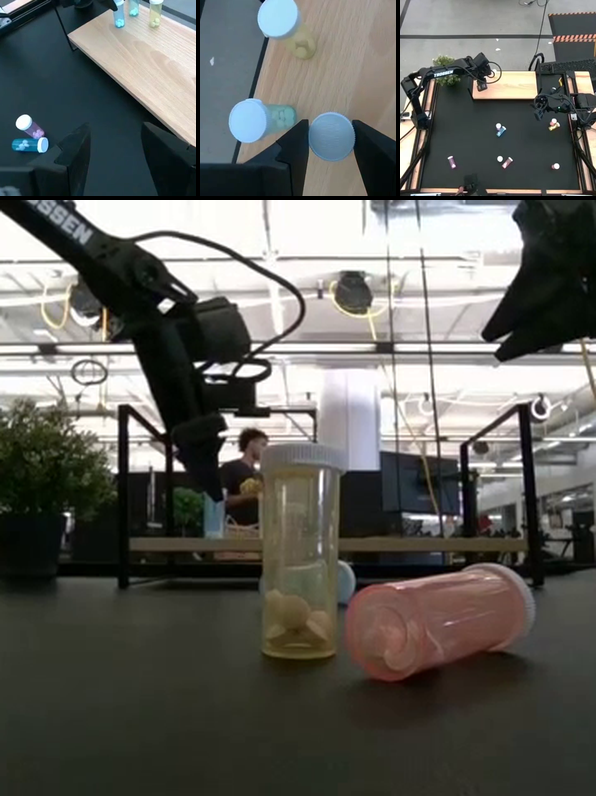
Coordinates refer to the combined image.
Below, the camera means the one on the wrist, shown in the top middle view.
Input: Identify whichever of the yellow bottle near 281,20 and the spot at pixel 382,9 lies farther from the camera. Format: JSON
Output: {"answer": "spot at pixel 382,9"}
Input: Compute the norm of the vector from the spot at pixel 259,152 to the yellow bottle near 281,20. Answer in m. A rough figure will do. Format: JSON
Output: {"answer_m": 0.12}
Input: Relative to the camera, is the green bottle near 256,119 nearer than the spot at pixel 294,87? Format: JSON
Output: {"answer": true}
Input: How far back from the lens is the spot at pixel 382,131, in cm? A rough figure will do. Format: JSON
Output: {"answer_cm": 14}
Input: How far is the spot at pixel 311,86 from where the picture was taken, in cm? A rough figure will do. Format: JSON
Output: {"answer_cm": 16}
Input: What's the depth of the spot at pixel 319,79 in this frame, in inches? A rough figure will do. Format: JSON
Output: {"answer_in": 6}
